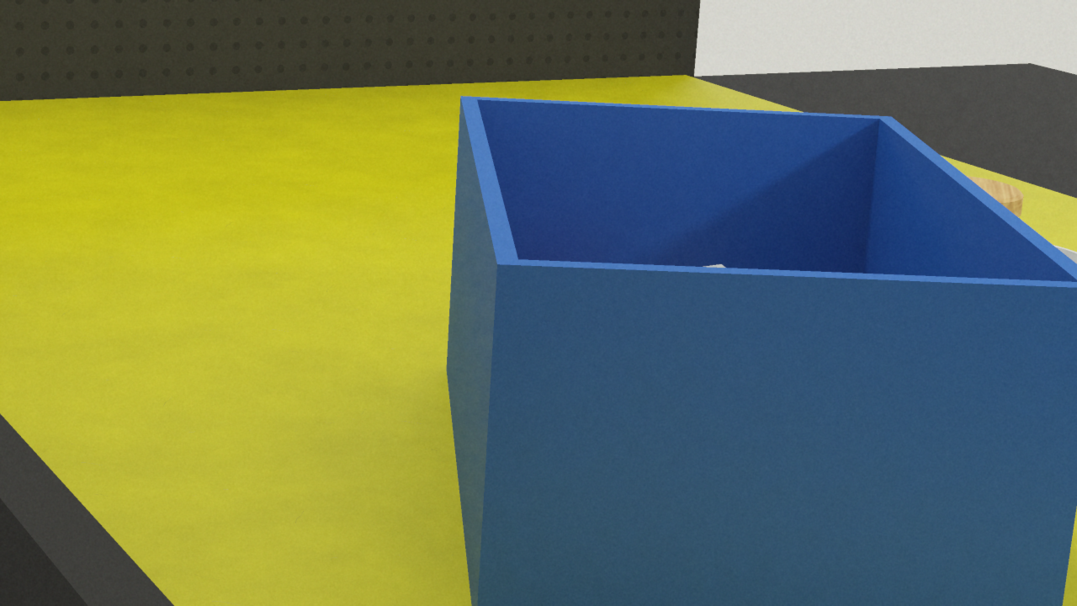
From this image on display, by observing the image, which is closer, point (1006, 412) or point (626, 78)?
point (1006, 412)

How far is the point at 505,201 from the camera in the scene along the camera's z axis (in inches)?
47.83

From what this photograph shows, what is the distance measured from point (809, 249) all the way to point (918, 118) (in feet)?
16.497

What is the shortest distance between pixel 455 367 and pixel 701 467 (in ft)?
0.969

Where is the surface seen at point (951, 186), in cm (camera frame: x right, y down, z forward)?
(21.6, -6.1, 106.7)

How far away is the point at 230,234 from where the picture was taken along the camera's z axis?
153.3 cm

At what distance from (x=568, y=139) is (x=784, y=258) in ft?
0.501

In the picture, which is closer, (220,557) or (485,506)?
(485,506)

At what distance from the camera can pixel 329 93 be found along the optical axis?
211.1 centimetres

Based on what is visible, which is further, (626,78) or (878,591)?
(626,78)

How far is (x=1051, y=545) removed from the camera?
89.6 cm

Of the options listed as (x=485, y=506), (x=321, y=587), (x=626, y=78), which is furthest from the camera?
(x=626, y=78)

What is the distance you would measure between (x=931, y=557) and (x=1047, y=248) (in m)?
0.153

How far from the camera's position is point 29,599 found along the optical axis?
0.565 m

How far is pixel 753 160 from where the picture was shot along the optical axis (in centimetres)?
121.9

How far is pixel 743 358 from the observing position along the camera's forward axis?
861mm

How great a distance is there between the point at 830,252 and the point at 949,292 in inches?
15.00

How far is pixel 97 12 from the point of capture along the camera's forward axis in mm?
1991

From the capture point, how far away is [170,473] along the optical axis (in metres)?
1.056

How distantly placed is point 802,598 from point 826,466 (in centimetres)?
6.2

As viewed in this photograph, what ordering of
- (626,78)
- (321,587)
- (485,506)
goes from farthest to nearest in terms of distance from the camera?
(626,78) → (321,587) → (485,506)

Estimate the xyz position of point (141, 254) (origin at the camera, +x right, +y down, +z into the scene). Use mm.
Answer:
(-285, -35, 1463)

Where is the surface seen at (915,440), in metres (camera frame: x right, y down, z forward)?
(0.162, 0.059, 0.877)
